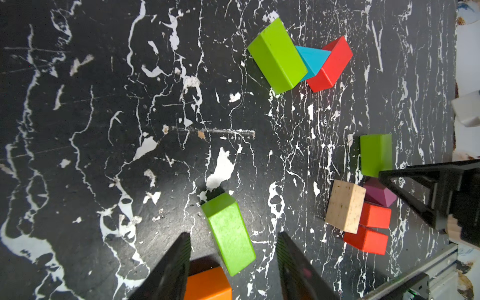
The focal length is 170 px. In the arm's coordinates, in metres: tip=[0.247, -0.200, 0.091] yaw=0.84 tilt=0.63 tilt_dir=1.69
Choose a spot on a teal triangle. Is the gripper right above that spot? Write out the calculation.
Teal triangle: at (314, 56)
Spot straight below the gripper: (200, 201)
Error right in the picture ~ 0.117 m
Error up in the picture ~ 0.142 m
Picture right, in the arm's axes = (cos(yaw), sin(yaw)) = (cos(0.84), sin(0.84)) = (0.667, 0.745)
Picture up, in the arm's axes = (-sin(yaw), cos(yaw)) = (-0.745, 0.667)
Move = error right * picture right + error up * picture up = 0.117 * (0.667, 0.745) + 0.142 * (-0.745, 0.667) = (-0.028, 0.182) m
Target = tip + move = (0.247, -0.200) + (-0.028, 0.182) = (0.219, -0.018) m
Length of the move = sqrt((-0.028)**2 + 0.182**2) = 0.184 m
Lined up (within 0.02 m)? 0.184 >= 0.02, so no
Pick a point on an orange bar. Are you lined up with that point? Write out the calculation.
Orange bar: at (207, 284)
Spot straight below the gripper: (200, 201)
Error right in the picture ~ 0.003 m
Error up in the picture ~ -0.067 m
Picture right, in the arm's axes = (cos(yaw), sin(yaw)) = (cos(0.84), sin(0.84)) = (0.667, 0.745)
Picture up, in the arm's axes = (-sin(yaw), cos(yaw)) = (-0.745, 0.667)
Move = error right * picture right + error up * picture up = 0.003 * (0.667, 0.745) + (-0.067) * (-0.745, 0.667) = (0.052, -0.042) m
Target = tip + move = (0.247, -0.200) + (0.052, -0.042) = (0.299, -0.242) m
Length of the move = sqrt(0.052**2 + (-0.042)**2) = 0.067 m
Lined up (within 0.02 m)? 0.067 >= 0.02, so no
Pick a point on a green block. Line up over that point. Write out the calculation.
Green block: at (272, 49)
Spot straight below the gripper: (200, 201)
Error right in the picture ~ 0.062 m
Error up in the picture ~ 0.138 m
Picture right, in the arm's axes = (cos(yaw), sin(yaw)) = (cos(0.84), sin(0.84)) = (0.667, 0.745)
Picture up, in the arm's axes = (-sin(yaw), cos(yaw)) = (-0.745, 0.667)
Move = error right * picture right + error up * picture up = 0.062 * (0.667, 0.745) + 0.138 * (-0.745, 0.667) = (-0.061, 0.138) m
Target = tip + move = (0.247, -0.200) + (-0.061, 0.138) = (0.186, -0.062) m
Length of the move = sqrt((-0.061)**2 + 0.138**2) = 0.151 m
Lined up already (within 0.02 m)? 0.151 >= 0.02, so no
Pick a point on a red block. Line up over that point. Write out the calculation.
Red block: at (322, 81)
Spot straight below the gripper: (200, 201)
Error right in the picture ~ 0.141 m
Error up in the picture ~ 0.123 m
Picture right, in the arm's axes = (cos(yaw), sin(yaw)) = (cos(0.84), sin(0.84)) = (0.667, 0.745)
Picture up, in the arm's axes = (-sin(yaw), cos(yaw)) = (-0.745, 0.667)
Move = error right * picture right + error up * picture up = 0.141 * (0.667, 0.745) + 0.123 * (-0.745, 0.667) = (0.002, 0.187) m
Target = tip + move = (0.247, -0.200) + (0.002, 0.187) = (0.249, -0.013) m
Length of the move = sqrt(0.002**2 + 0.187**2) = 0.187 m
Lined up already (within 0.02 m)? 0.187 >= 0.02, so no
